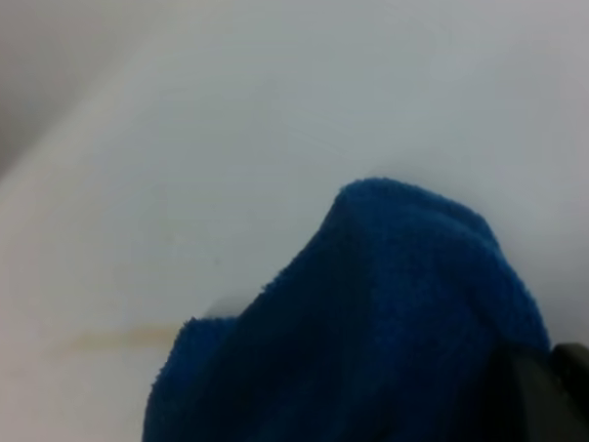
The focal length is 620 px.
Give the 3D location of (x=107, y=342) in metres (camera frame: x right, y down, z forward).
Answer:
(-0.047, 0.031, 0.158)

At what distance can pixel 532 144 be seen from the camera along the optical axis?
0.555 ft

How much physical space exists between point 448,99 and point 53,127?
11.1 cm

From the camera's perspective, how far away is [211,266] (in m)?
0.161

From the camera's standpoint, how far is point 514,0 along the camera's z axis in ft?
0.598

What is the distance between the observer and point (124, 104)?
177 mm

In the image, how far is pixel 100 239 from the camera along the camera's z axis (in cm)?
16.6

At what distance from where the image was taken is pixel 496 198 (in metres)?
0.165

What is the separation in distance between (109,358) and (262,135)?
2.78 inches

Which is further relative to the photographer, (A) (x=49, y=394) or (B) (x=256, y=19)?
(B) (x=256, y=19)

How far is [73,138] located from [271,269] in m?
0.068

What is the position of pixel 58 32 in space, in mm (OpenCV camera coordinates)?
(-70, -56, 186)

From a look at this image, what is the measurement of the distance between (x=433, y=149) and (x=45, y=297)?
11.0 cm

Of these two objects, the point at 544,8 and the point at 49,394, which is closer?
the point at 49,394

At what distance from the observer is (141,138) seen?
0.570 ft

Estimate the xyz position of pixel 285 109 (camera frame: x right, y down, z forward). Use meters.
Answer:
(-0.003, -0.031, 0.174)

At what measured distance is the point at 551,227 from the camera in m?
0.163

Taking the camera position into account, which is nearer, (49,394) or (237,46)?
(49,394)

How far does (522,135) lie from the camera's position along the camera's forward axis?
17.0 centimetres

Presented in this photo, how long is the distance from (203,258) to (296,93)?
5.3cm

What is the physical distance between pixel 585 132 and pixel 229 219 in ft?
0.324
